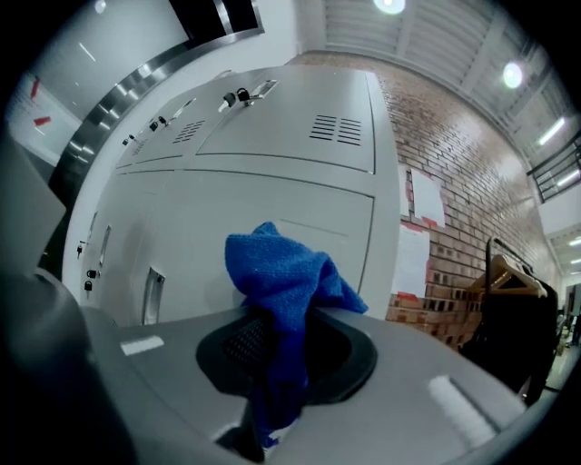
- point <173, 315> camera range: 113 mm
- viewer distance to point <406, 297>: 434 mm
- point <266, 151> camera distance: 156 mm
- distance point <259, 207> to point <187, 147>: 208 mm
